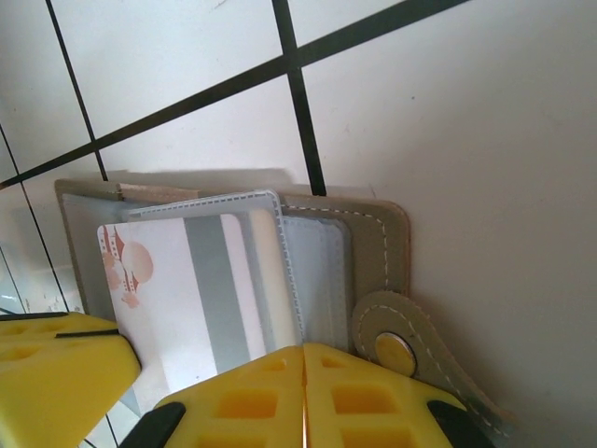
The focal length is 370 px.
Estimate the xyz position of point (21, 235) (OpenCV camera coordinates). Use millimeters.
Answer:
(-176, 5, 233)

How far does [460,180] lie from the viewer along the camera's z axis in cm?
6.4

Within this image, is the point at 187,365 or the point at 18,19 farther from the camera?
the point at 18,19

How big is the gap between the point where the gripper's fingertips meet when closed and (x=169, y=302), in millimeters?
47

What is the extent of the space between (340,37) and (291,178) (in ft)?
0.104

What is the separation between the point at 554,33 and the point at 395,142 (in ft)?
0.091

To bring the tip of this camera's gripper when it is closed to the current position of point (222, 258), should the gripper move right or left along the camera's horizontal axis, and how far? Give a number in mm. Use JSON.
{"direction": "left", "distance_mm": 22}

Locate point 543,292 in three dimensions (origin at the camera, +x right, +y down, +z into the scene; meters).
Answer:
(0.041, 0.011, 0.061)

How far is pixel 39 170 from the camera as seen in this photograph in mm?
182

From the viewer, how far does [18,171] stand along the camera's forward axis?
0.661ft

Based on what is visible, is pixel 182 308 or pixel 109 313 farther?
pixel 109 313

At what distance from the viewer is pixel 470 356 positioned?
0.072 metres

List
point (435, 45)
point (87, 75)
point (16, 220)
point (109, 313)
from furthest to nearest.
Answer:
point (16, 220) > point (109, 313) > point (87, 75) > point (435, 45)

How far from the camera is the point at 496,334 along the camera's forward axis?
0.068m

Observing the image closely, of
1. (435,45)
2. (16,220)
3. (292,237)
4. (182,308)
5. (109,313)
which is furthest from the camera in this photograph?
(16,220)

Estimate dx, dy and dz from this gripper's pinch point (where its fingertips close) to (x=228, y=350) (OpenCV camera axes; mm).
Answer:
(-22, 0, 11)

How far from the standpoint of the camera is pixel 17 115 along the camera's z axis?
0.588ft

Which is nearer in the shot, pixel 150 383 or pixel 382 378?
pixel 382 378

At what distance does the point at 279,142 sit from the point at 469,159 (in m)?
0.042

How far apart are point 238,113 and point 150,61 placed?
3.7 centimetres

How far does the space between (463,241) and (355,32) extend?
0.043 metres

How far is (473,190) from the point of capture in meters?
0.064

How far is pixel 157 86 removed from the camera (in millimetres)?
107

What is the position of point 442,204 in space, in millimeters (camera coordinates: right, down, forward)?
(26, -4, 67)

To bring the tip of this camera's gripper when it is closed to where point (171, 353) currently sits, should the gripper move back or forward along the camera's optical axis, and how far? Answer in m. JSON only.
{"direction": "forward", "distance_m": 0.025}

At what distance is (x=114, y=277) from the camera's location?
0.125m

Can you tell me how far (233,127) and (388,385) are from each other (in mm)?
69
